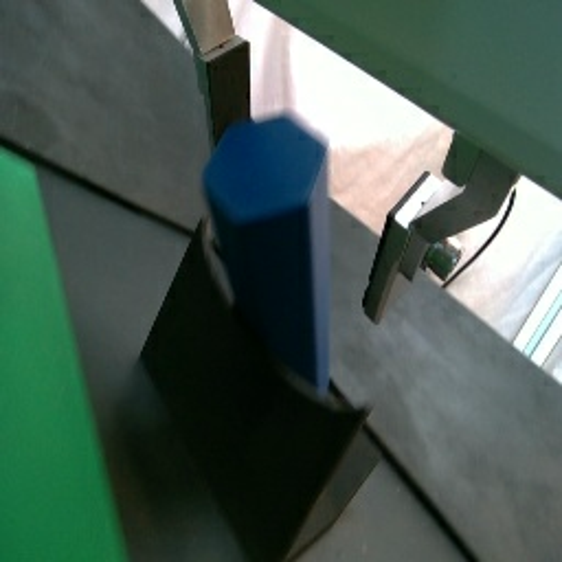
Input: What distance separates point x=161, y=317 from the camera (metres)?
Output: around 0.203 m
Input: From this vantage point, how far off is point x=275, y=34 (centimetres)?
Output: around 79.9 cm
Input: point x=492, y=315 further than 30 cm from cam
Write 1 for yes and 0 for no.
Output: 1
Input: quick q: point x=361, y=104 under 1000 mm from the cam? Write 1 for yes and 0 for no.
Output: 1
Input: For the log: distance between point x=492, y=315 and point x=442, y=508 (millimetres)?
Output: around 285 mm
